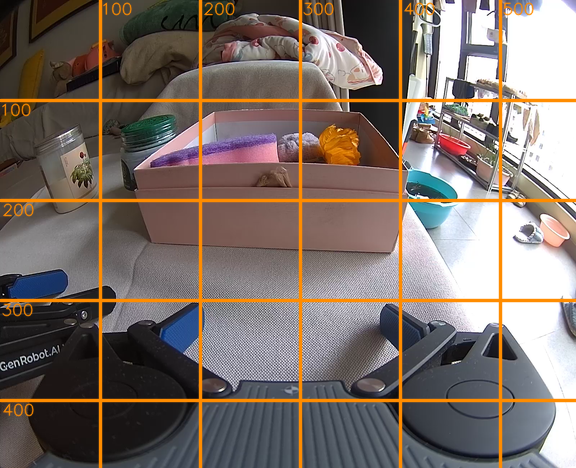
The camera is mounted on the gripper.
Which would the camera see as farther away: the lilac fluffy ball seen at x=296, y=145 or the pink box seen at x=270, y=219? the lilac fluffy ball
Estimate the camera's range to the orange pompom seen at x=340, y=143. 209 mm
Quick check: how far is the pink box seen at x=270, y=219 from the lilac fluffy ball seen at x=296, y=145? 109 mm
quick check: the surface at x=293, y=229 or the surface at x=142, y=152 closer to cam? the surface at x=293, y=229
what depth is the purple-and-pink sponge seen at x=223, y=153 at 193 mm
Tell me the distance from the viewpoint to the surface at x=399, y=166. 176 mm
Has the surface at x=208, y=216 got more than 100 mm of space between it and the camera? yes
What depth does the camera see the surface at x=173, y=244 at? 206 mm
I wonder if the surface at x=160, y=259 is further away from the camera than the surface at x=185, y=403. yes
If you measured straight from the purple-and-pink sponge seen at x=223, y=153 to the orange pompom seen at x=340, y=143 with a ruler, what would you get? 95 mm
